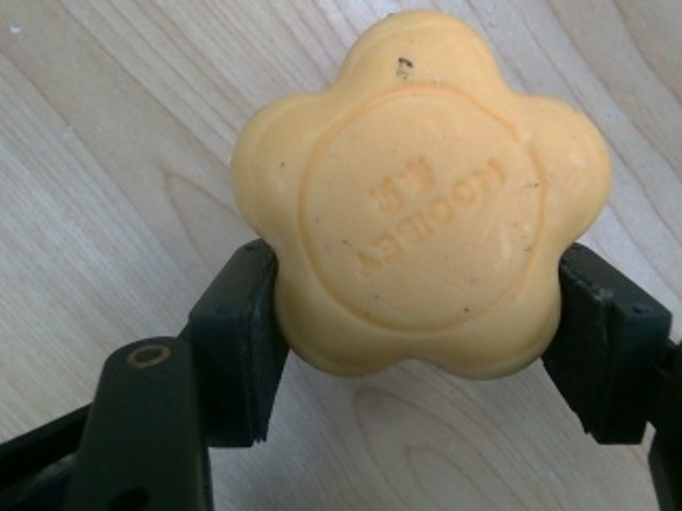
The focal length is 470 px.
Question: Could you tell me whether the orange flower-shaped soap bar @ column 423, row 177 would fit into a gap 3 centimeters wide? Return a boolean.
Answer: false

